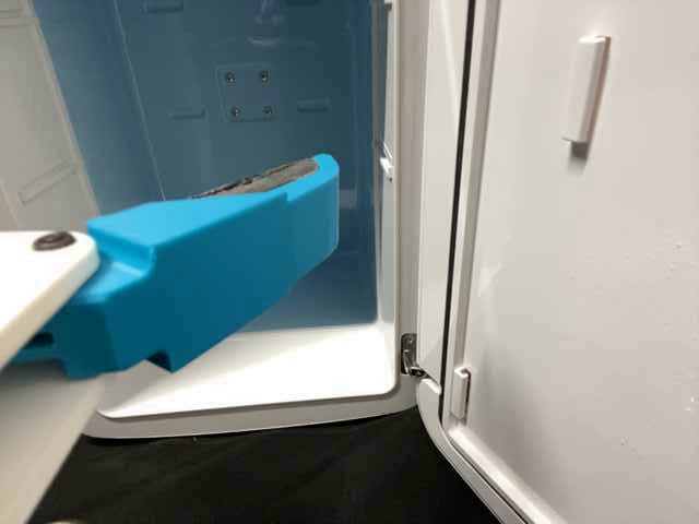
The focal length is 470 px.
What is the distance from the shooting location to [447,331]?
274mm

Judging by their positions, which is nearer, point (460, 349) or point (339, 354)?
point (460, 349)

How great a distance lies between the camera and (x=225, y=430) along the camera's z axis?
337mm

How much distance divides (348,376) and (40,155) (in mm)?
246

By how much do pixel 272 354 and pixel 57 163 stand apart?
195mm

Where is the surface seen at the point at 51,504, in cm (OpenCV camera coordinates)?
(-18.6, 15.3, 30.0)

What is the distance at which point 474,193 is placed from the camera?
22.9cm

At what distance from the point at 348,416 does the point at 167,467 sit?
124 millimetres

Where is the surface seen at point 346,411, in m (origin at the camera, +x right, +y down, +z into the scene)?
(-0.002, 0.106, 0.337)

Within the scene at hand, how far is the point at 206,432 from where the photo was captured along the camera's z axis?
337 millimetres

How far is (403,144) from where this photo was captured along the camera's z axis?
0.868ft

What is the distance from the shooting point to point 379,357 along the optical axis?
0.358 meters

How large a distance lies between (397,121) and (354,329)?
0.601 feet

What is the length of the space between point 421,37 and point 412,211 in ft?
0.301

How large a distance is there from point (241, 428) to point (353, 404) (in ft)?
0.264

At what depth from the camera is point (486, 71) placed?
20.6 centimetres

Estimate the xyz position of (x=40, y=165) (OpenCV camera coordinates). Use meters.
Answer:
(-0.190, -0.059, 0.296)

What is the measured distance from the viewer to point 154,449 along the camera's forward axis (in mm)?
332

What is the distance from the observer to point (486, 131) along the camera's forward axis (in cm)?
21.6

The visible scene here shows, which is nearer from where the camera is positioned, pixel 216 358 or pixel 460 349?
pixel 460 349
